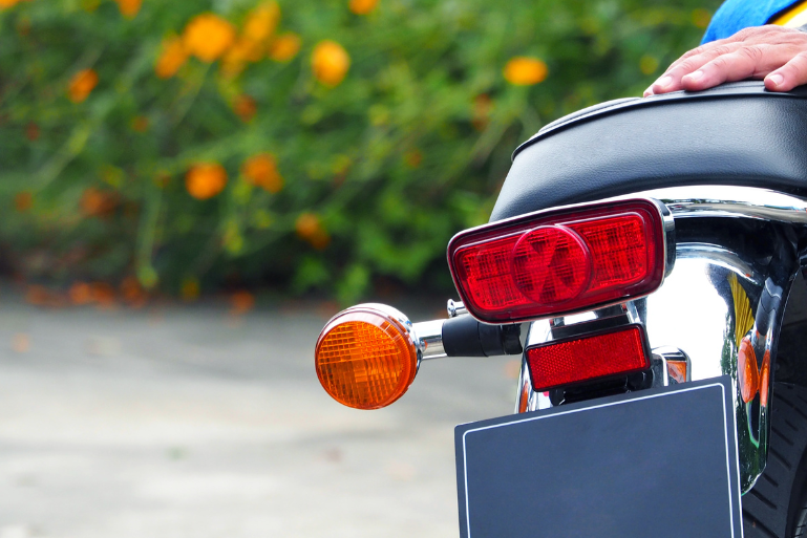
If I'm looking through this camera, how far away is the red tail light lens at pixel (559,259)?
(A) 0.7 meters (B) 1.4 meters
(B)
If I'm looking through this camera, how far away is the blank black license plate at pixel (600,500)?
(A) 1.4 meters (B) 0.7 meters
(A)
If I'm looking through this camera, how far away is the leather seat cushion at pixel (734,150)?
(A) 1.5 meters (B) 0.7 meters (C) 0.3 meters (D) 3.1 meters
(A)
